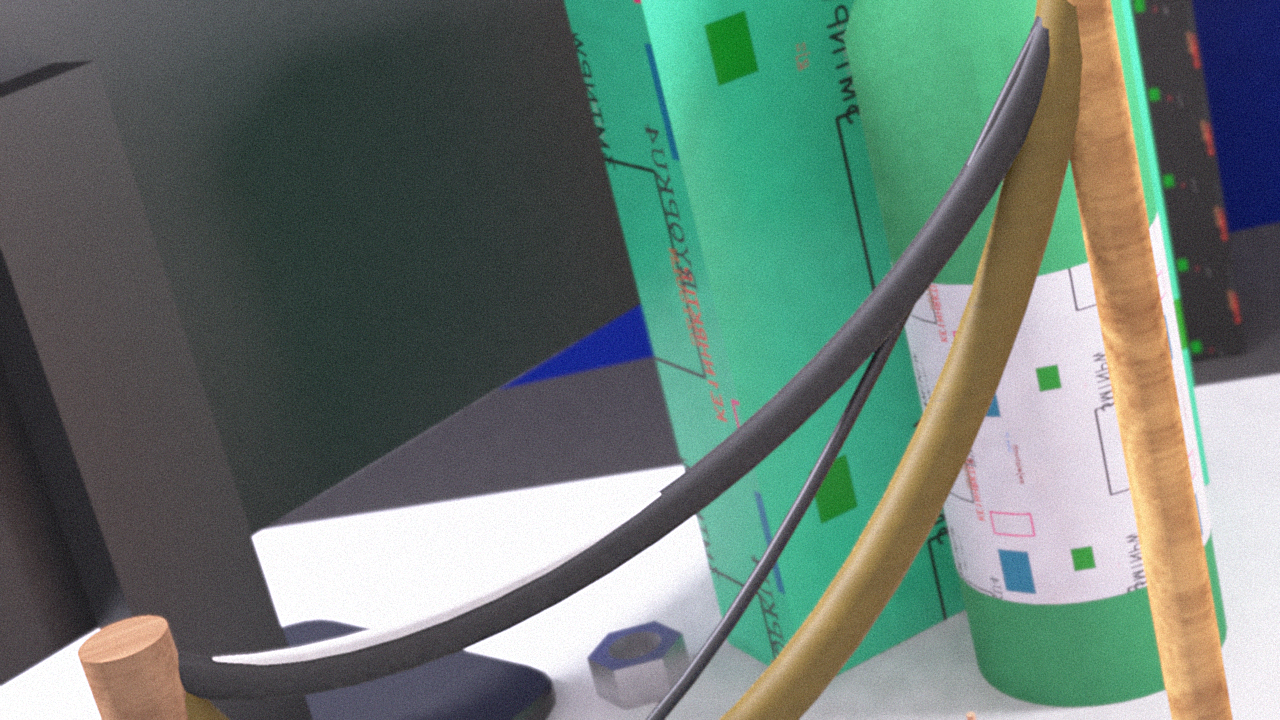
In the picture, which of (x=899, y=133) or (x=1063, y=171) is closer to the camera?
(x=1063, y=171)

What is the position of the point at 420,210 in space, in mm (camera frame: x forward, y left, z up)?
(883, 86, 59)

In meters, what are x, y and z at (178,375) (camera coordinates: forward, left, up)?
(0.774, 0.159, -0.005)

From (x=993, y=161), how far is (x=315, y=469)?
0.448 metres

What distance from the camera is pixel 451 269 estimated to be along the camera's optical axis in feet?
2.941

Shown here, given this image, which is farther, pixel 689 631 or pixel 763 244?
pixel 689 631

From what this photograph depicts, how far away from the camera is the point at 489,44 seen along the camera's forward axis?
903 mm

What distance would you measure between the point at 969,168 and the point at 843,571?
3.52 inches

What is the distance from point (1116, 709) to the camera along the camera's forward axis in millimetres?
753

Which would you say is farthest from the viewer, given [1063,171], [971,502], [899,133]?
[971,502]

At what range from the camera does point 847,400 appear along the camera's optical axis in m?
0.797

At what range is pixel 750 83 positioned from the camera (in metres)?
0.752

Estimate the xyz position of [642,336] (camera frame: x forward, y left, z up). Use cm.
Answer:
(319.6, -0.4, 3.3)

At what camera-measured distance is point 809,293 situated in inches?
30.71

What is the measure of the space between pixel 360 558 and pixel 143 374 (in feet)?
0.915

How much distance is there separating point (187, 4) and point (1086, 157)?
0.427 meters

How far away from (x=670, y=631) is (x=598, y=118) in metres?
0.197

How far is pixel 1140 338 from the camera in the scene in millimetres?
476

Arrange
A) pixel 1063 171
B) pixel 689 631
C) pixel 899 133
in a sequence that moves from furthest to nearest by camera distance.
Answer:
pixel 689 631 > pixel 899 133 > pixel 1063 171

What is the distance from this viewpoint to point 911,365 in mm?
807

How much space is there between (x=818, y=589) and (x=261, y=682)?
390 mm

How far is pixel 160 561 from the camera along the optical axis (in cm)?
77.3
